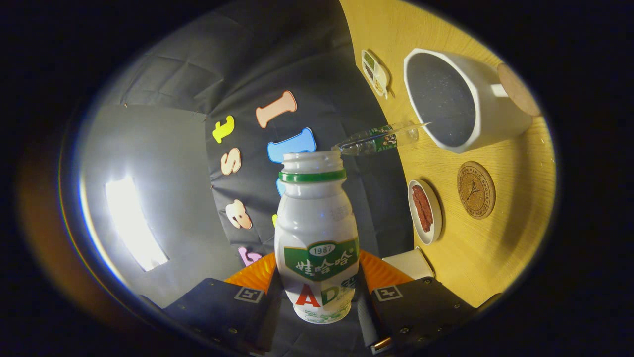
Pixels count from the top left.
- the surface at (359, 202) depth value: 68.3 cm
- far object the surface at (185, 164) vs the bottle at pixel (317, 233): the surface at (185, 164)
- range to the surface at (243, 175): 93.5 cm
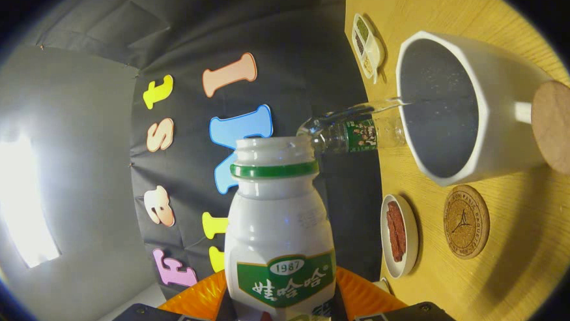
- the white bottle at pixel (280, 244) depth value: 8.0 cm
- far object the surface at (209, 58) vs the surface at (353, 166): the surface at (209, 58)
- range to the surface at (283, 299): 7.7 cm
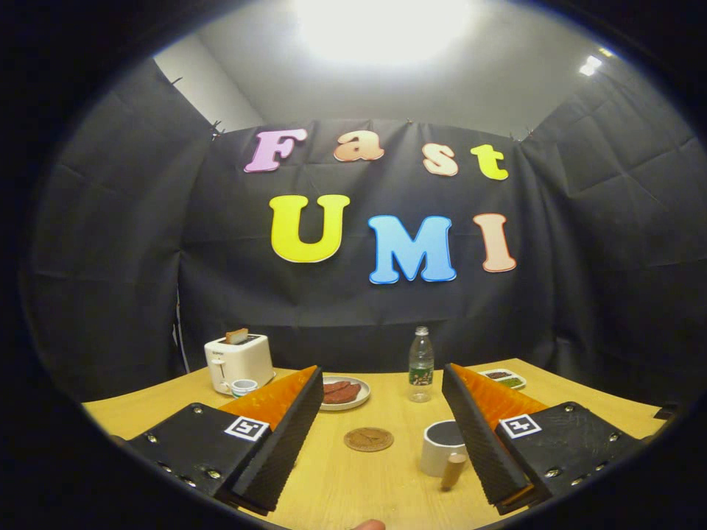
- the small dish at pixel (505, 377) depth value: 46.4 cm
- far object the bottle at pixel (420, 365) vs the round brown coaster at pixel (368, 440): the bottle
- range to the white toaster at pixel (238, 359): 47.2 cm
